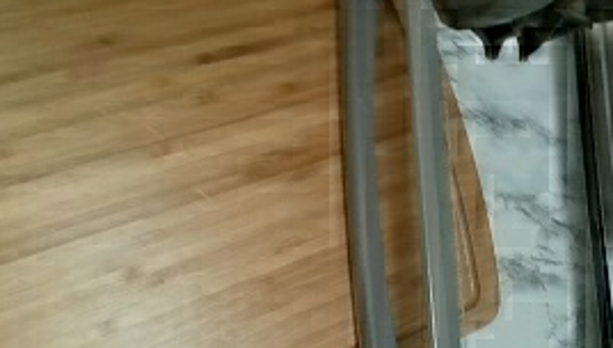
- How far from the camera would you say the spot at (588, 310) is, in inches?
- About 19.0 inches.
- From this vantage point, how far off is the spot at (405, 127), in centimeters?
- The spot at (405, 127) sits about 44.1 centimeters away.
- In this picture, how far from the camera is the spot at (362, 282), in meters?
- Close to 0.408 meters.
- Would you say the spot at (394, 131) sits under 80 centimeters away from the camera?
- yes
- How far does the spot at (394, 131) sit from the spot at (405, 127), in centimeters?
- Close to 0.9 centimeters.
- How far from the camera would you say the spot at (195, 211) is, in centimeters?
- Around 40.0 centimeters.
